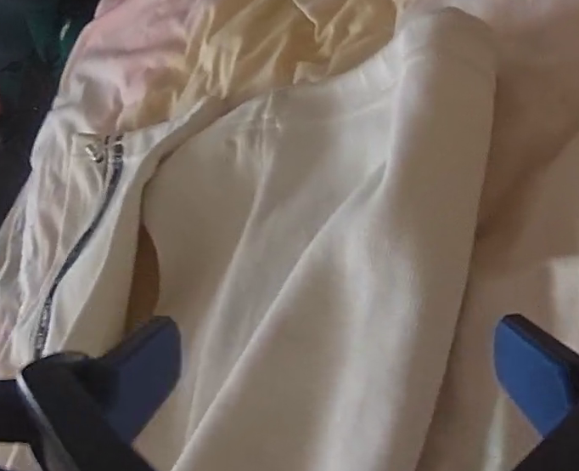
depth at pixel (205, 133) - 368 mm
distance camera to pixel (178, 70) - 489 mm
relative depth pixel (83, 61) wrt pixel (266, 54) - 281 mm
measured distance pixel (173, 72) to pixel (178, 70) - 8 mm
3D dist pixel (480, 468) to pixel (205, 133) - 251 mm
